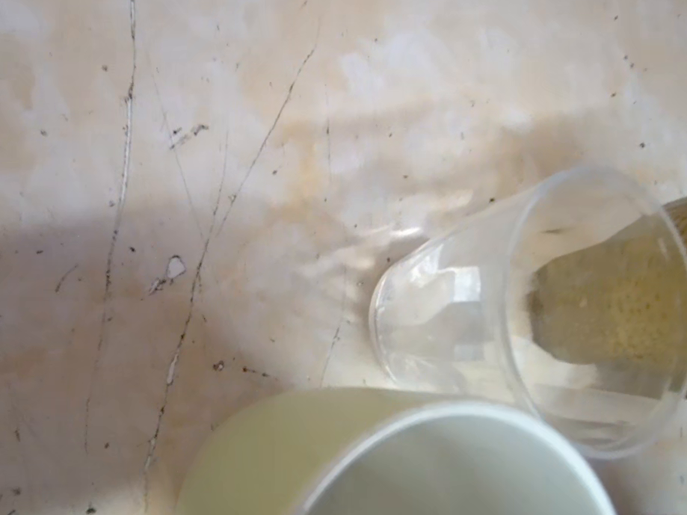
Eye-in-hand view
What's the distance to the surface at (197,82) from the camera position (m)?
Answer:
0.182
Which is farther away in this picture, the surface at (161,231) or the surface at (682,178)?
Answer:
surface at (682,178)
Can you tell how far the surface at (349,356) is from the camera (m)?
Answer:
0.195
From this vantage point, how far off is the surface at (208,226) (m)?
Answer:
0.176
